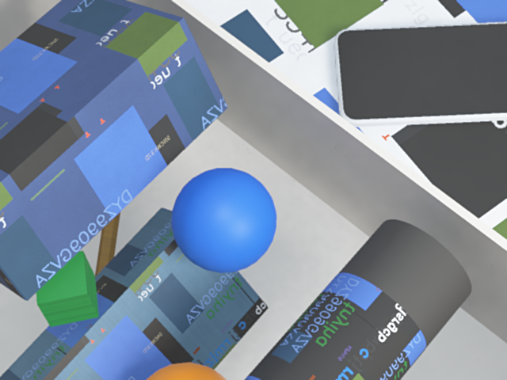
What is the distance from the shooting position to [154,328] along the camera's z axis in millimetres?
608

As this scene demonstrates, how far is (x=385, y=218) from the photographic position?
2.130ft

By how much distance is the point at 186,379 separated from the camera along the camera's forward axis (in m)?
0.572

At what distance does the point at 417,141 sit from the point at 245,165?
115mm

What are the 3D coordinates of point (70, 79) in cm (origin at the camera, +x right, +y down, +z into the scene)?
(-9.6, -5.8, 57.2)

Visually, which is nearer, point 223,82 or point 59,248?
point 59,248

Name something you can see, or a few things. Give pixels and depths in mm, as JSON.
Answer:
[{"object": "ball", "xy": [223, 220], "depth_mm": 560}]

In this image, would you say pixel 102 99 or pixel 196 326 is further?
pixel 196 326

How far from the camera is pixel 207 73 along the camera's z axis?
0.599 metres

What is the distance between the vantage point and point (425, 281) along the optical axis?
1.810ft

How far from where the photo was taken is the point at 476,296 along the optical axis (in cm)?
64.2

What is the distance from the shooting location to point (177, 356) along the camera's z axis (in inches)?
24.36

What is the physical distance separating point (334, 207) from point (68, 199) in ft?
0.657

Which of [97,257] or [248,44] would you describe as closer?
[97,257]

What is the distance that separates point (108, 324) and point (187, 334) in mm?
50

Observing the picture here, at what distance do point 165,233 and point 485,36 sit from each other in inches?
10.79

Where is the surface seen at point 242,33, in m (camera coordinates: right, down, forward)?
(-0.008, -0.108, 0.754)

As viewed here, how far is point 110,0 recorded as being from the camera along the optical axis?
0.616m
